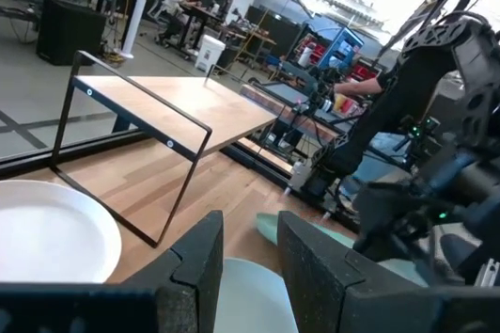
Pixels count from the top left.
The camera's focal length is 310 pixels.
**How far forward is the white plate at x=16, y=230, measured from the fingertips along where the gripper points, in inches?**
Roughly 7.8 inches

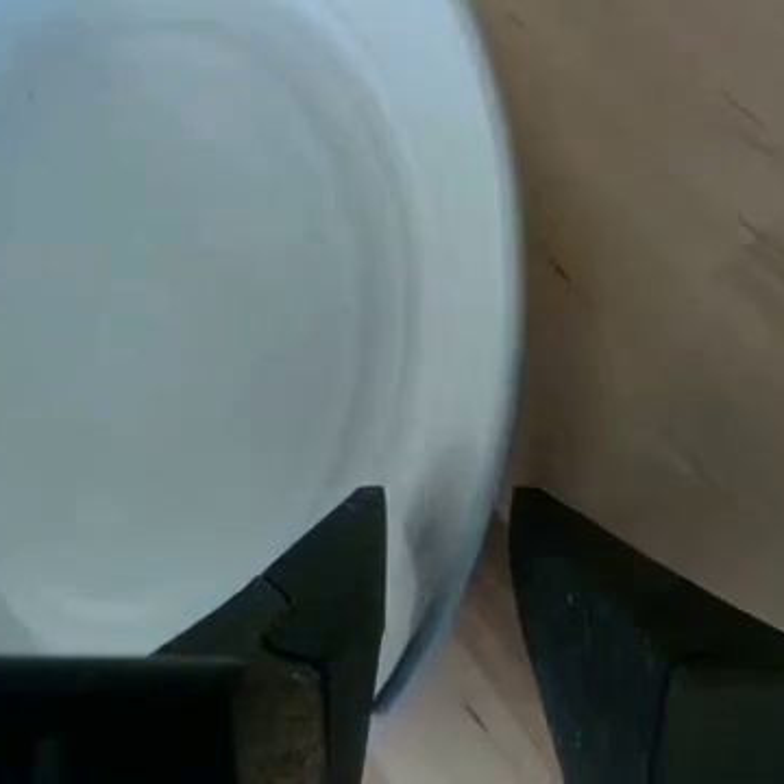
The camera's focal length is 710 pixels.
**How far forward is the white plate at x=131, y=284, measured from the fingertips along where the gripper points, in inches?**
Roughly 2.0 inches

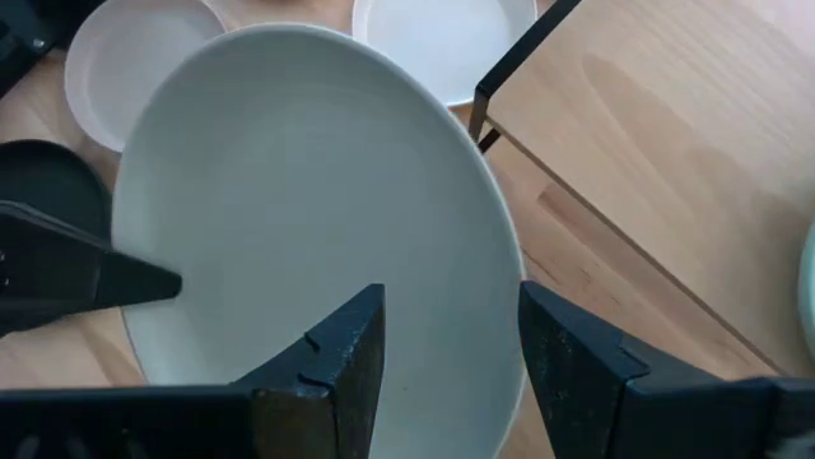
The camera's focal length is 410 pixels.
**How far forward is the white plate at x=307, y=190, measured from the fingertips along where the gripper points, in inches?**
Roughly 3.1 inches

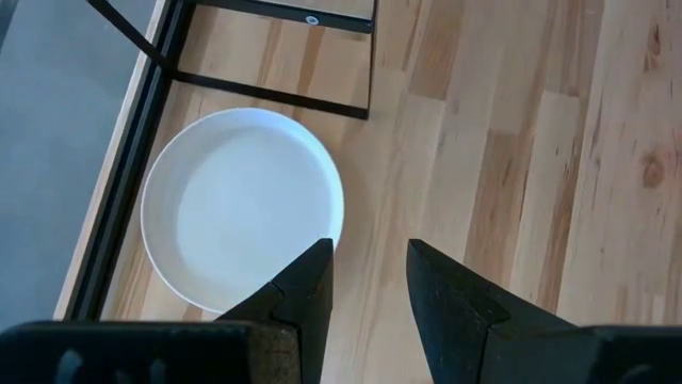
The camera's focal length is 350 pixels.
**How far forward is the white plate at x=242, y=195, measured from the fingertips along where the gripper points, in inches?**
Roughly 8.5 inches

